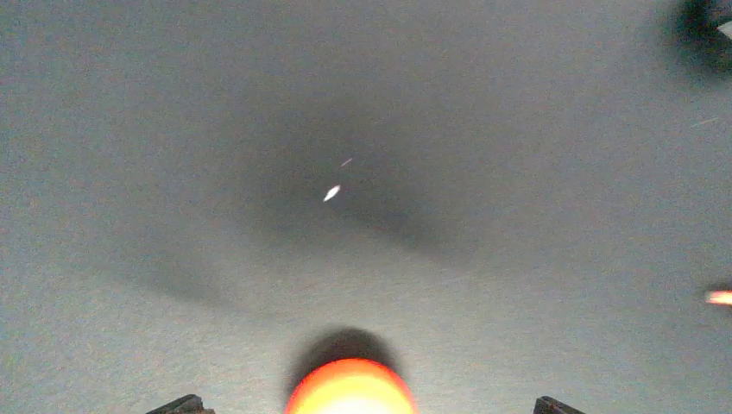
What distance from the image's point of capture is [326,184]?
0.154 m

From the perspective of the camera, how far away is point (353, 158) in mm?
156

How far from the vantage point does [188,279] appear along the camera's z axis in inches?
5.70

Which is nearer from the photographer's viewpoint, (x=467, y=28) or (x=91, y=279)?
(x=91, y=279)

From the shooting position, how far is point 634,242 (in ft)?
0.582

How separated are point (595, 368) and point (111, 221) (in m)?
0.216

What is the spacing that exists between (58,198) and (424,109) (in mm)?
147

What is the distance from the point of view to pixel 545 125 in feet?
0.561

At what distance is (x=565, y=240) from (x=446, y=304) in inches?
2.50

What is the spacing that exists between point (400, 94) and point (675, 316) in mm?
171

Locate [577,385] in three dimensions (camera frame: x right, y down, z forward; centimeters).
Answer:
(9.6, 8.0, 17.1)

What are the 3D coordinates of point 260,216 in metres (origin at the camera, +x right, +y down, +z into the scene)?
(-0.043, 0.002, 0.150)

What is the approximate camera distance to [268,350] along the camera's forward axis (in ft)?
0.489

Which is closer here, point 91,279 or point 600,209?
point 91,279

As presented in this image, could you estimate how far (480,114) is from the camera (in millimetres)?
166

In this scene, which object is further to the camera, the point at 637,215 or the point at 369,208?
the point at 637,215

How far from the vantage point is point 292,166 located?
15.2cm

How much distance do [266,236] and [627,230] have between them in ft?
0.546

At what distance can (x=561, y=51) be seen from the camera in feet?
0.569

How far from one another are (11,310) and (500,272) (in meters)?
0.191

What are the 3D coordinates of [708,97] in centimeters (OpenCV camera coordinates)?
(17.0, -5.7, 18.6)
